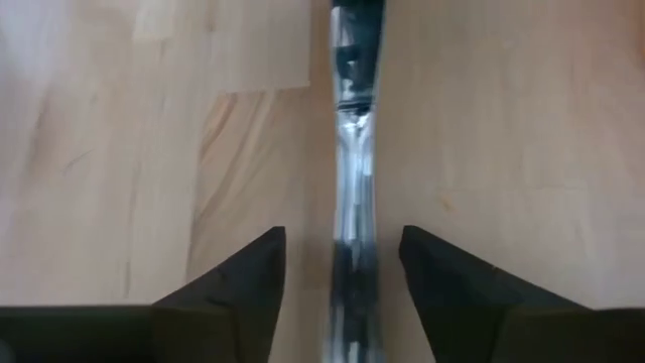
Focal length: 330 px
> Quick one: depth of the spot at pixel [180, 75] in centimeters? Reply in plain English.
The camera is 14 cm from the spot at pixel [180, 75].
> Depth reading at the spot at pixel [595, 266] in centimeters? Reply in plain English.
9 cm.
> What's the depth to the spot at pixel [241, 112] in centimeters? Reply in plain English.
Looks like 12 cm.
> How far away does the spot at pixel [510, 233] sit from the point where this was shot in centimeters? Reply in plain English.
Approximately 10 cm.
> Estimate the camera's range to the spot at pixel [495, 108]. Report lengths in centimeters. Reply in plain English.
Maybe 11 cm.
